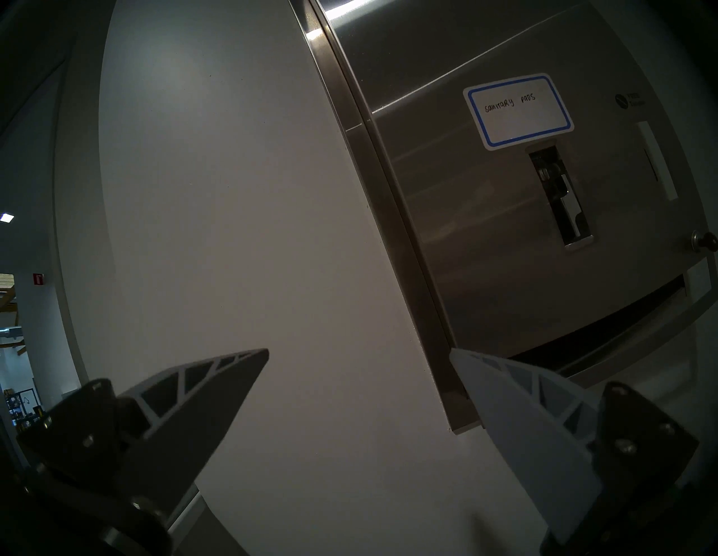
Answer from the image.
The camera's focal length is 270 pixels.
Q1. Pixel 445,225 — depth?
A1. About 218 millimetres

Q2. How far does pixel 449,272 lie from the point of view of this shot?
A2. About 217 millimetres

Q3. If I'm looking through this camera, how far away is pixel 445,489?
A3. About 258 millimetres

Q4. How far do you reckon pixel 445,225 is from pixel 449,272?
A4. About 38 millimetres

